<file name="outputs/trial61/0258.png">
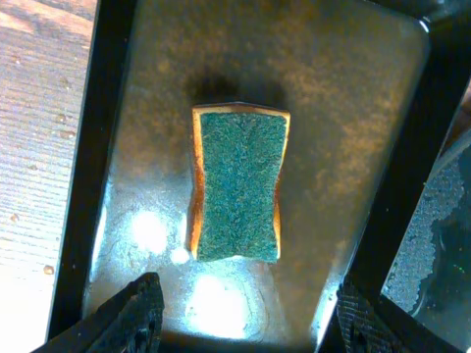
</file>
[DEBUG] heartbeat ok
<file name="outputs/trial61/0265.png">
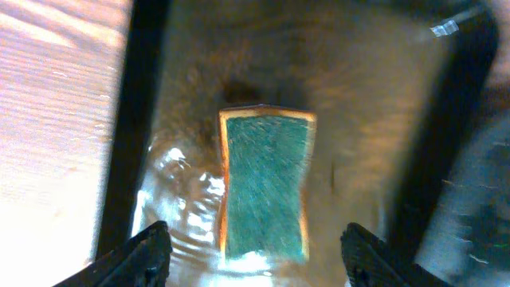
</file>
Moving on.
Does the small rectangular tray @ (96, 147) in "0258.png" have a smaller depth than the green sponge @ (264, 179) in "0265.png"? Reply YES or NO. NO
